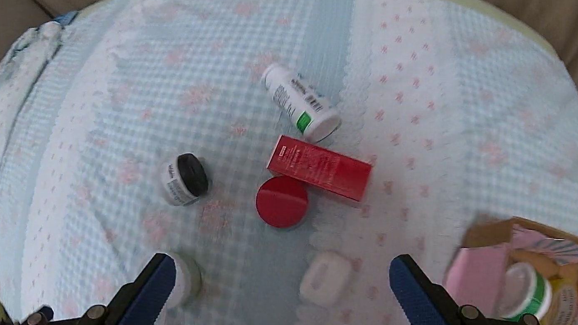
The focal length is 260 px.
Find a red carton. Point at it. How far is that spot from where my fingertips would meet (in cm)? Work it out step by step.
Where the fingertips would meet: pixel (283, 253), depth: about 12.9 cm
Red carton: pixel (316, 166), depth: about 26.0 cm
Ahead = object depth - fingertip depth = 26.0 - 12.9 = 13.1 cm
Right of the fingertips: about 3.4 cm
Down from the fingertips: about -5.4 cm
Straight-line distance = sqrt(ahead^2 + right^2 + down^2) = sqrt(13.1^2 + 3.4^2 + (-5.4)^2) = 14.6 cm
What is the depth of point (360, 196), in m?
0.24
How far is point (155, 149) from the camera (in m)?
0.33
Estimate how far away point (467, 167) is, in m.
0.26
